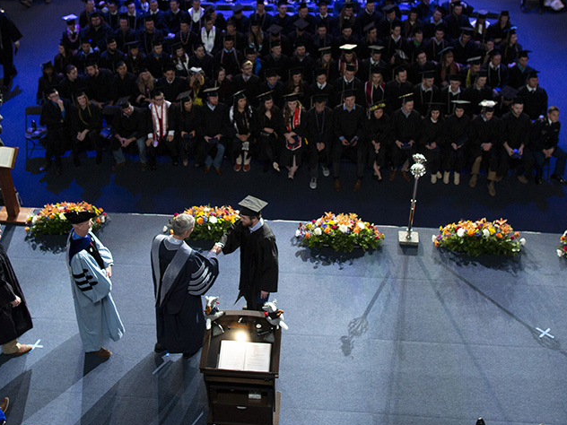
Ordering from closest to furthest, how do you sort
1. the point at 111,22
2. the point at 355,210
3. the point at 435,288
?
the point at 435,288 → the point at 355,210 → the point at 111,22

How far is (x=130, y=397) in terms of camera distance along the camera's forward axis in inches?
235

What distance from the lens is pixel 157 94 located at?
9980 mm

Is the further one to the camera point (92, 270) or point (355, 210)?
point (355, 210)

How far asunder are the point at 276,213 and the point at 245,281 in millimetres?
2967

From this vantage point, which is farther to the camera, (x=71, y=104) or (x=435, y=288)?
(x=71, y=104)

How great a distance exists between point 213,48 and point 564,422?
921 centimetres

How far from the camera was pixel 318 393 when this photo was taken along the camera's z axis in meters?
6.08

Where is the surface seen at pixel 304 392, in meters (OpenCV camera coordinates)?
(0.19, 1.62, 6.08)

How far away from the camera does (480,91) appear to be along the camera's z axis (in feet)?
36.0

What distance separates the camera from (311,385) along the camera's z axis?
616 cm

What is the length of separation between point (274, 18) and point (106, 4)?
11.2ft

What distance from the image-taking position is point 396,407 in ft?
19.6

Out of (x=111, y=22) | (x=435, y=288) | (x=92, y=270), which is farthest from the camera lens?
(x=111, y=22)

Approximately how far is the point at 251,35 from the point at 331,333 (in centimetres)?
763

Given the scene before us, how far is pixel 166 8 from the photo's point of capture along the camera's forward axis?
1418 cm

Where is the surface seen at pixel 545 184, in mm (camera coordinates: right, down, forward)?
(3819, -407, 10092)

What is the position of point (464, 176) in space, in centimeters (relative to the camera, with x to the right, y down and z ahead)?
(268, -54, 1024)

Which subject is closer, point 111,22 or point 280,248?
point 280,248

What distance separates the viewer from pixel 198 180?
398 inches

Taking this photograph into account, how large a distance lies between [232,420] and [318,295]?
6.58 ft

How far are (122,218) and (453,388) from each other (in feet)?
14.8

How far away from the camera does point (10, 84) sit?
12718 mm
